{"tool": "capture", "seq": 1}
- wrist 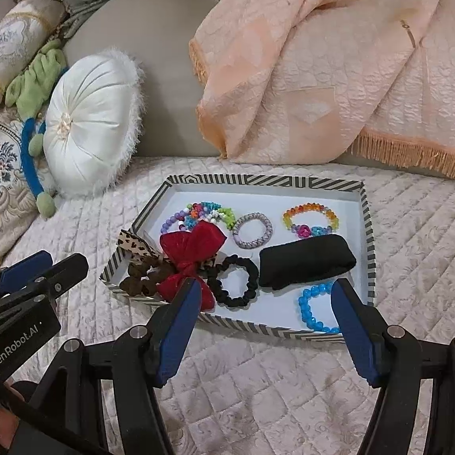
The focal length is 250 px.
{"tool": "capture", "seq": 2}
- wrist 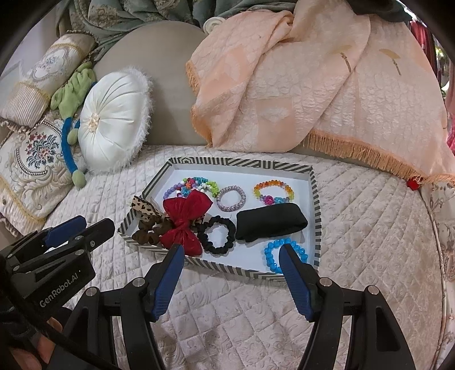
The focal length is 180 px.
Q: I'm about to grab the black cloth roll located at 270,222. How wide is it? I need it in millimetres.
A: 50
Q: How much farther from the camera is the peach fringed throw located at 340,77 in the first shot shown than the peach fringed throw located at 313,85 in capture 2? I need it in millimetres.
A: 47
